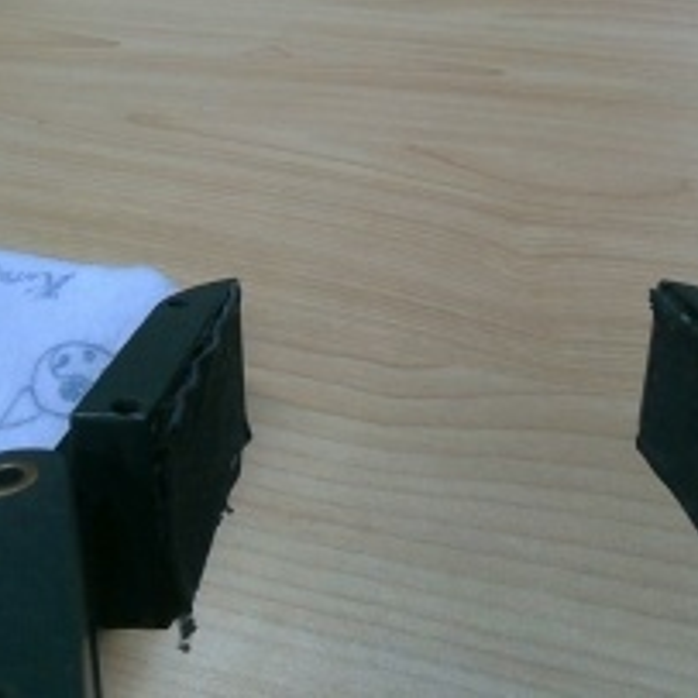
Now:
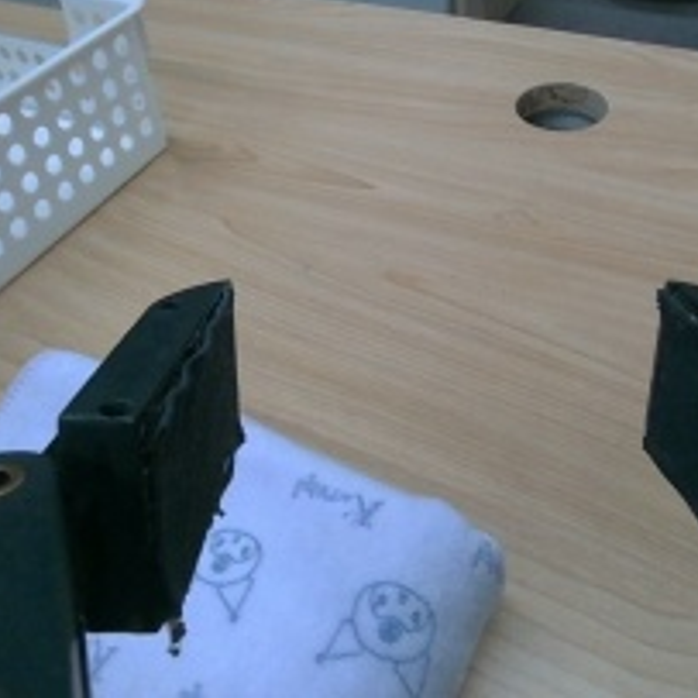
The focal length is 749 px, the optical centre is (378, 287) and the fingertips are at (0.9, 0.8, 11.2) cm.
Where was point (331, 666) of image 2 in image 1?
[4, 434]
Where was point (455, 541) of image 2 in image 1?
[154, 296]
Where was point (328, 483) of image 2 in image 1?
[13, 268]
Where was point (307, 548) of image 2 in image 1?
out of view
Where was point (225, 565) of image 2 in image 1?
out of view
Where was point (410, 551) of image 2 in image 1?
[101, 311]
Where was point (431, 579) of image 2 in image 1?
[124, 334]
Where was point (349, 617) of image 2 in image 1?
[27, 385]
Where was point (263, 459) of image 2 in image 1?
out of view
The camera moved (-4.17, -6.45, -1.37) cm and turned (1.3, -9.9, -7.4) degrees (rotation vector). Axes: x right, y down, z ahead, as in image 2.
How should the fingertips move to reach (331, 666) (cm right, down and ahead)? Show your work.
In image 1: (4, 434)
Lens distortion: small
Corrected for the turn = (4, 434) rotated by (-1.3, 9.9, 7.4) degrees = (137, 403)
Shift in y = 403 − 666 = -263 px
Pixels from centre = 403 − 287 = 116 px
Depth = (focal length × move down − pixels from centre × move ahead) / shift = (749 × (-6.45) − 116 × (-1.37)) / (-263) = (-4831.05 − (-158.92)) / (-263) = -4672.13 / (-263) = 17.8 cm
Right of the camera = (x − centre x) × depth / focal length = (331 − 378) × 17.8 / 749 = -1.1 cm
Down from the camera = (y − centre y) × depth / focal length = (666 − 287) × 17.8 / 749 = 9.0 cm
From the fingertips = (right, down, depth) − fingertips = (-1.1, 9.0, 17.8) − (0.9, 0.8, 11.2) = (-2.0, 8.2, 6.6) cm
Would the fingertips close on that exact spot? no
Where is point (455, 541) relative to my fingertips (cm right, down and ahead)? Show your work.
In image 1: (154, 296)
Lens distortion: small
Corrected for the turn = (154, 296) rotated by (-1.3, 9.9, 7.4) degrees = (289, 293)
Shift in y = 293 − 541 = -248 px
Pixels from centre = 293 − 287 = 6 px
Depth = (focal length × move down − pixels from centre × move ahead) / shift = (749 × (-6.45) − 6 × (-1.37)) / (-248) = (-4831.05 − (-8.22)) / (-248) = -4822.83 / (-248) = 19.4 cm
Right of the camera = (x − centre x) × depth / focal length = (455 − 378) × 19.4 / 749 = 2.0 cm
Down from the camera = (y − centre y) × depth / focal length = (541 − 287) × 19.4 / 749 = 6.6 cm
From the fingertips = (right, down, depth) − fingertips = (2.0, 6.6, 19.4) − (0.9, 0.8, 11.2) = (1.1, 5.8, 8.2) cm
Would the fingertips close on that exact spot? no
